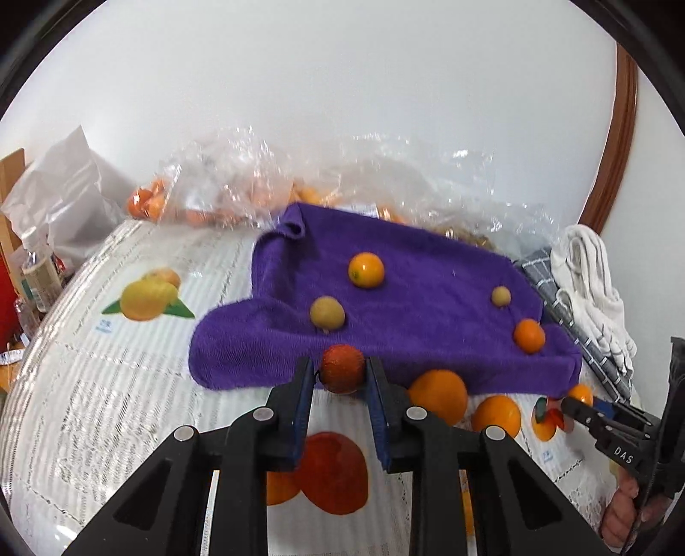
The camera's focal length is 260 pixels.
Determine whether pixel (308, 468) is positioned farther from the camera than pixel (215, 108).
No
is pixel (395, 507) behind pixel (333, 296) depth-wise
No
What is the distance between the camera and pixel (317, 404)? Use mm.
Roughly 157 millimeters
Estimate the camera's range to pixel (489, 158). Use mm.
Roughly 313 millimeters
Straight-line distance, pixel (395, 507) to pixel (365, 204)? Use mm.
Roughly 327 millimeters
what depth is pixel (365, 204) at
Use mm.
Roughly 332 millimeters
